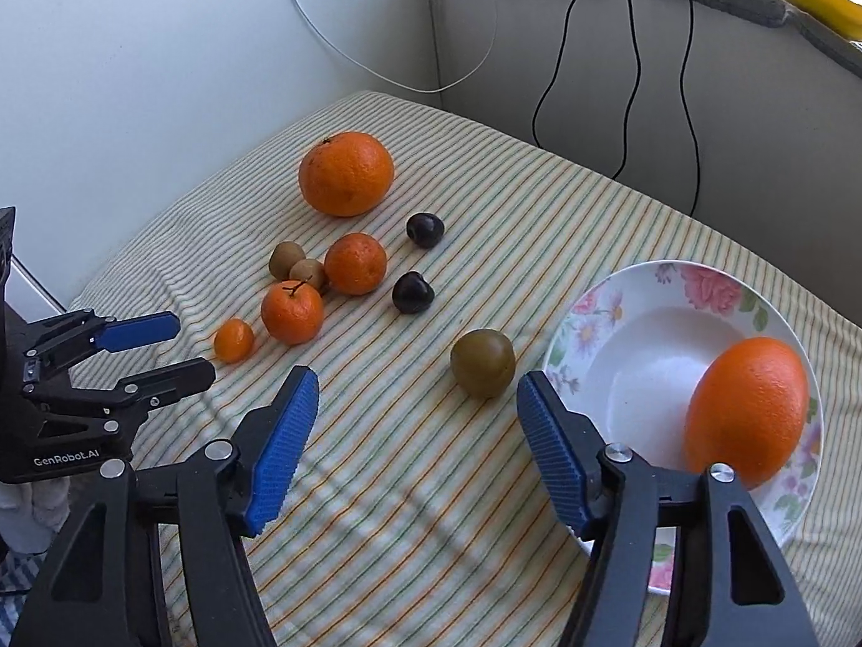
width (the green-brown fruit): 3 cm
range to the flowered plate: 18 cm
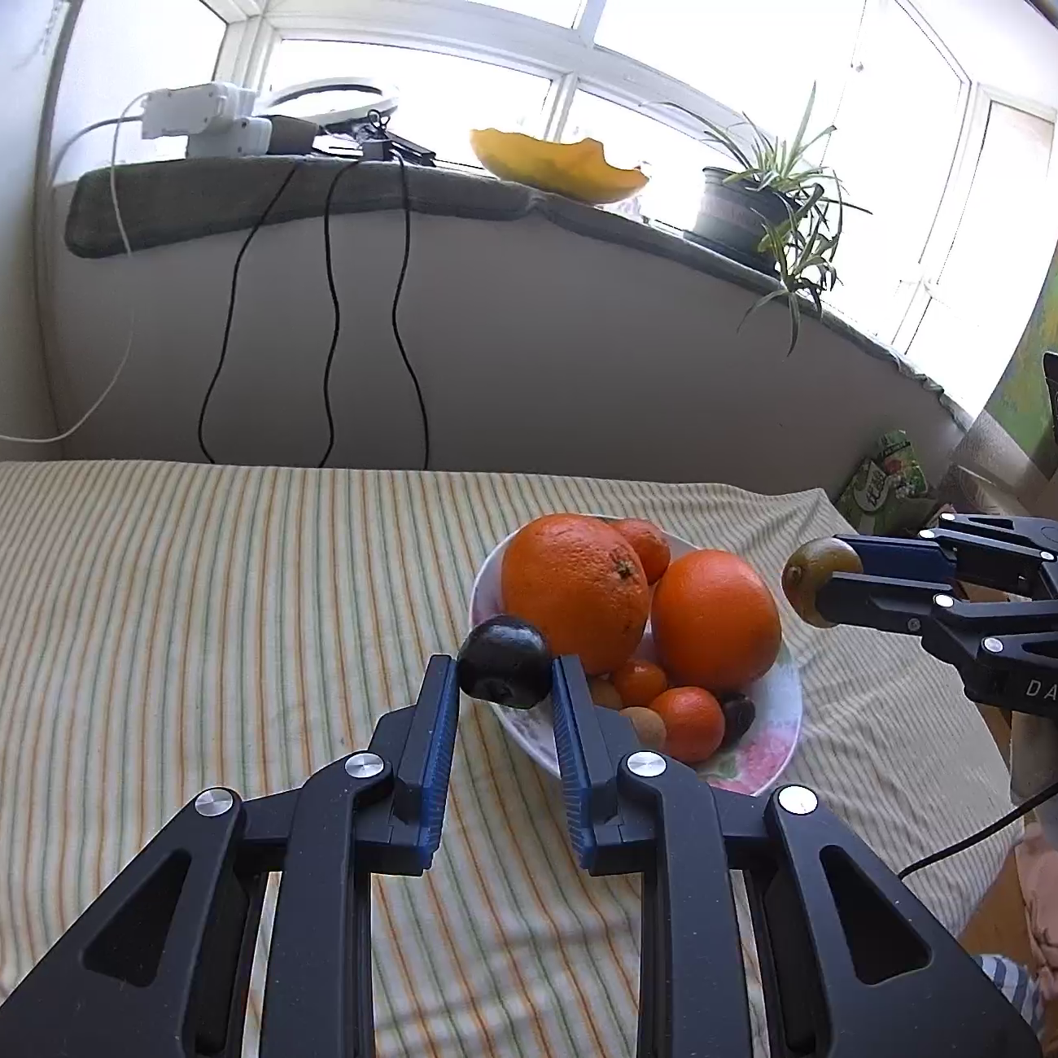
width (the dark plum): 2 cm
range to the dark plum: 11 cm
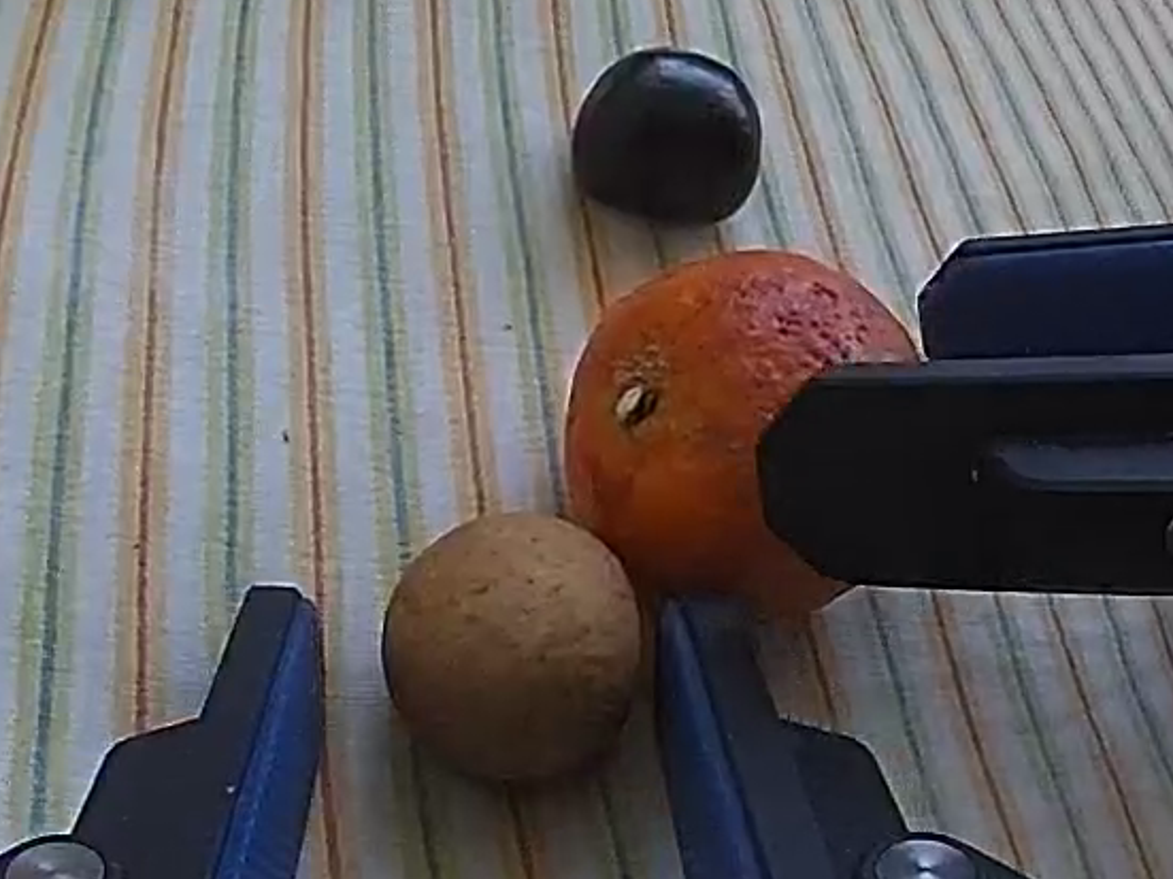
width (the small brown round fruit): 2 cm
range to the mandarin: 12 cm
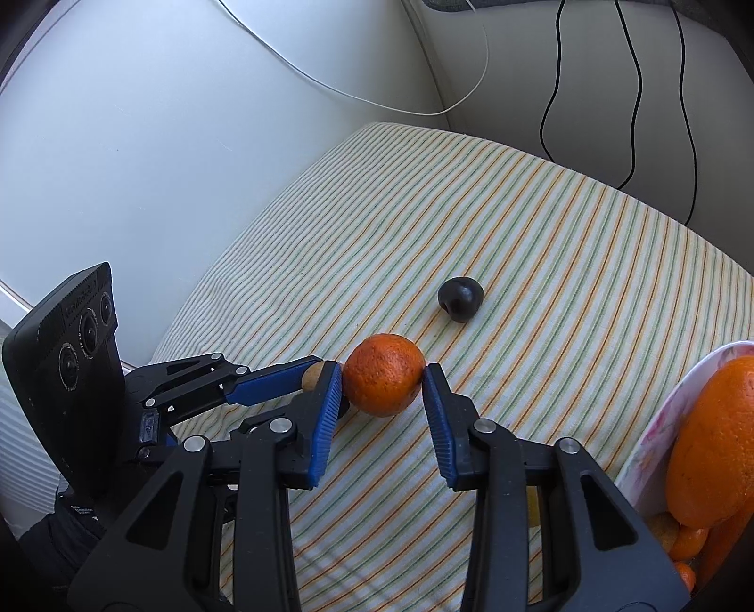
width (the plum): 2 cm
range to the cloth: 15 cm
